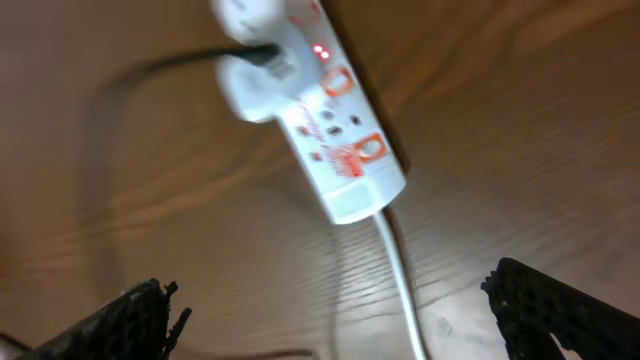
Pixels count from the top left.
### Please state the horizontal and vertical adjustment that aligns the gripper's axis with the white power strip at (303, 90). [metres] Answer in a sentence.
To aim the arm at the white power strip at (303, 90), jog it 0.010 metres to the left and 0.034 metres up.

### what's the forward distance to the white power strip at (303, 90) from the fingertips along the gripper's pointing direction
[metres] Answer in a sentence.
The forward offset of the white power strip at (303, 90) from the gripper's fingertips along the gripper's pointing direction is 0.154 metres.

